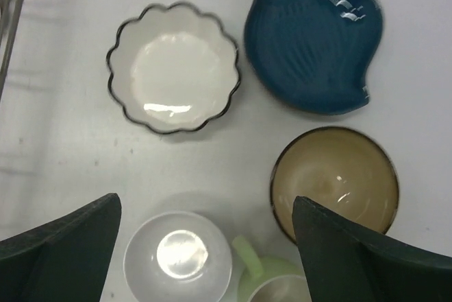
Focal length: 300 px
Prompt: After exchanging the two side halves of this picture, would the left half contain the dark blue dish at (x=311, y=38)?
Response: yes

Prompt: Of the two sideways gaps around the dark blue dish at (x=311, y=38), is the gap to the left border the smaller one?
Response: no

